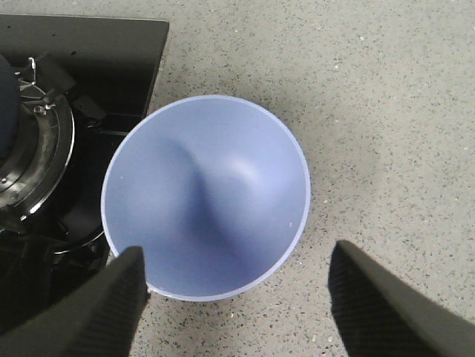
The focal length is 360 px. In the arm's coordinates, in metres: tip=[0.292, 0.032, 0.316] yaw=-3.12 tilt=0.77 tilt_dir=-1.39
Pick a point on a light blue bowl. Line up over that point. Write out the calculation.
Light blue bowl: pixel (206, 187)
Going straight down, the gripper lands at: (280, 300)
Error right in the picture ≈ -0.057 m
Error up in the picture ≈ 0.095 m
Picture right, in the arm's axes = (cos(yaw), sin(yaw)) = (cos(-3.12), sin(-3.12)) = (-1.000, -0.022)
Picture up, in the arm's axes = (-sin(yaw), cos(yaw)) = (0.022, -1.000)
Move = error right · picture right + error up · picture up = -0.057 · (-1.000, -0.022) + 0.095 · (0.022, -1.000) = (0.059, -0.094) m
Goal = tip + move = (0.292, 0.032) + (0.059, -0.094) = (0.351, -0.062) m
Distance to move = √(0.059² + (-0.094)²) = 0.111 m
Lined up to begin with (within 0.02 m)? 0.111 ≥ 0.02, so no
